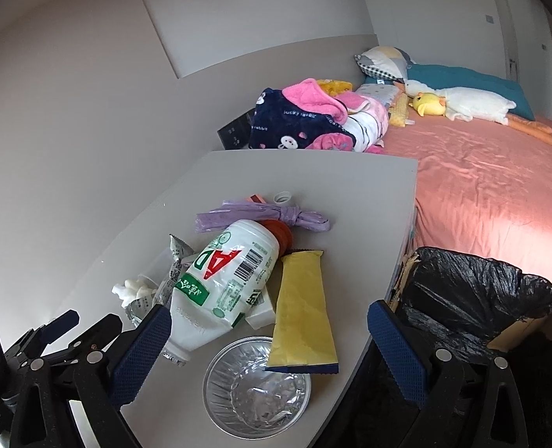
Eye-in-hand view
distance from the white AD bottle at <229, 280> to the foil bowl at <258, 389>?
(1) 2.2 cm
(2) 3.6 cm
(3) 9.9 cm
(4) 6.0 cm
(3)
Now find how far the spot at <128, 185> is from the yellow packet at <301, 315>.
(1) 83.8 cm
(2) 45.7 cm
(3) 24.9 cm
(2)
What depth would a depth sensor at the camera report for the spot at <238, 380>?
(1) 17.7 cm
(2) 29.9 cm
(1)
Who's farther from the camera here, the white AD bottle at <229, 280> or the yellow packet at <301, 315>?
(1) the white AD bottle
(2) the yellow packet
(1)
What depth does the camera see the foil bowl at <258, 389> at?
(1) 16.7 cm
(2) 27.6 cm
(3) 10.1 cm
(1)
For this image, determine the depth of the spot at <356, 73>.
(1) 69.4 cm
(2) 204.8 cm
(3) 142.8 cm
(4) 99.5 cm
(3)
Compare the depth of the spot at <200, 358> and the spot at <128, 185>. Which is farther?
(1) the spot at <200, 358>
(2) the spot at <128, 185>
(2)
